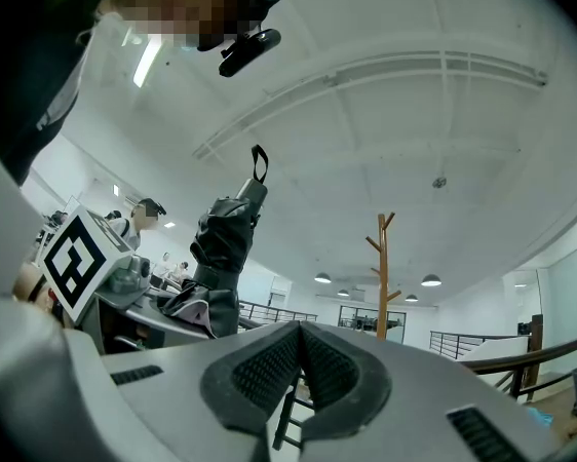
Let me know the depth of pixel column 425, row 311. Roughly is fine. Spell it out. Answer: Four hundred seventy centimetres
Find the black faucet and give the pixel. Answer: Not in the image
